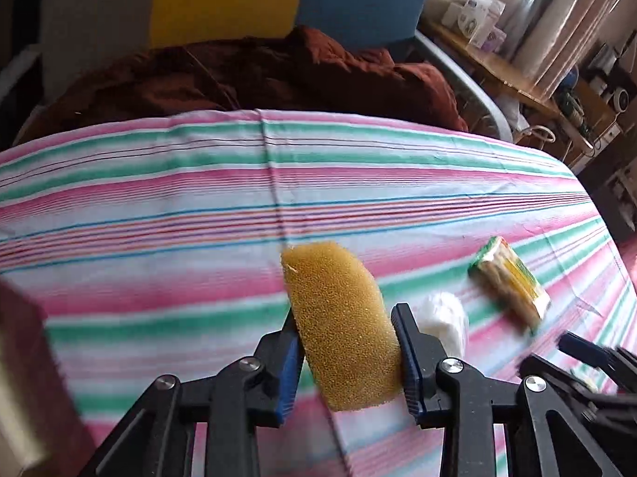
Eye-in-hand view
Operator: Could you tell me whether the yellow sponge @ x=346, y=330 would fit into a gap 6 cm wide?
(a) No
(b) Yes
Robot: (b) Yes
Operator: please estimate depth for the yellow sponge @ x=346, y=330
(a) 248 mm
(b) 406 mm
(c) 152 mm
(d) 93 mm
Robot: (d) 93 mm
